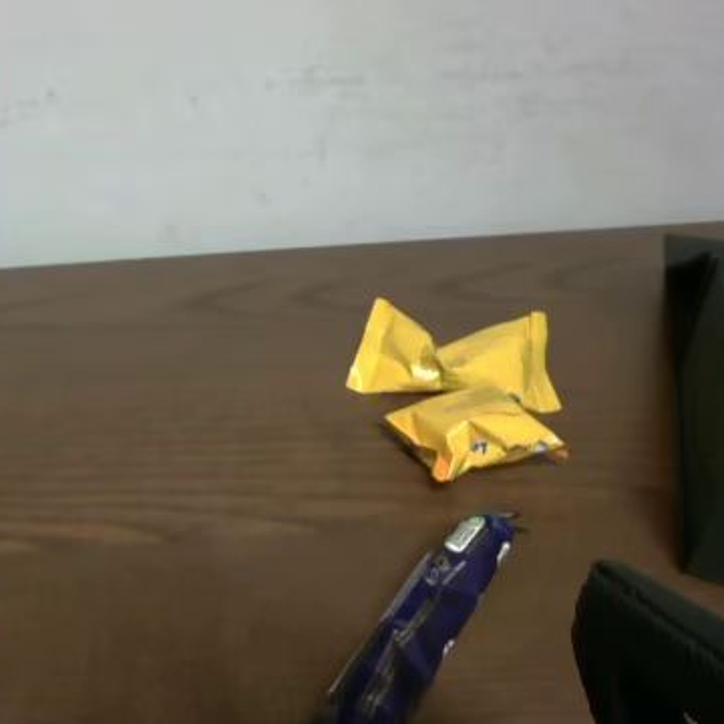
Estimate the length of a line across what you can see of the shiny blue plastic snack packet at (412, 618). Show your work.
True size ≈ 2.6 cm
Edges: (391, 604), (451, 645)
Size in the image = √((451 - 391)² + (645 - 604)²) = 73 px
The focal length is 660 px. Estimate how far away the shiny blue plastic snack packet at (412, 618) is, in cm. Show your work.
Distance from the camera = focal length × true size / size in the image = 660 × 2.6 / 73 = 23.5 cm
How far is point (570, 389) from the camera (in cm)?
40.2
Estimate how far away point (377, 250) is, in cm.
59.1
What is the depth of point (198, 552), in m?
0.308
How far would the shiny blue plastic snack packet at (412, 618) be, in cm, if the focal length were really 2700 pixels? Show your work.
Distance from the camera = focal length × true size / size in the image = 2700 × 2.6 / 73 = 96.2 cm
